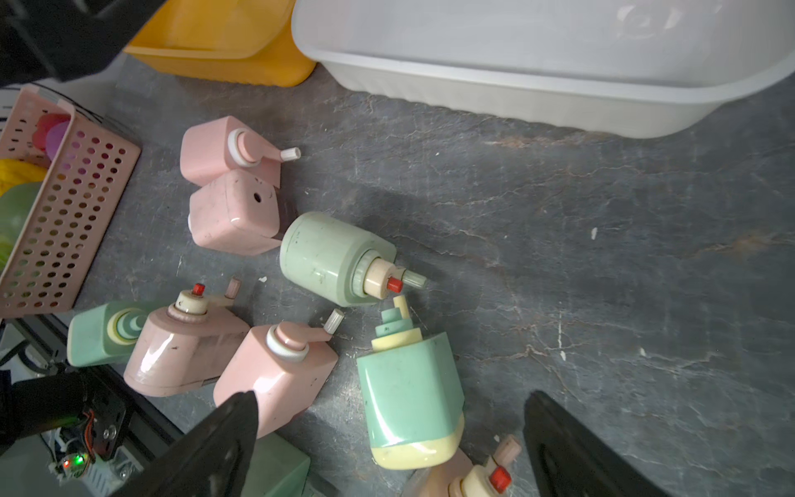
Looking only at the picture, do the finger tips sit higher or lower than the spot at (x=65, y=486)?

The finger tips are higher in the picture.

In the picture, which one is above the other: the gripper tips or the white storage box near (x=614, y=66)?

In the picture, the white storage box near (x=614, y=66) is above the gripper tips.

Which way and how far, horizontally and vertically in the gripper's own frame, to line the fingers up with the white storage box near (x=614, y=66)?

It's 17.9 cm right and 11.0 cm up in the gripper's frame.

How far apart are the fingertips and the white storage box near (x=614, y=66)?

Looks like 28.9 cm.

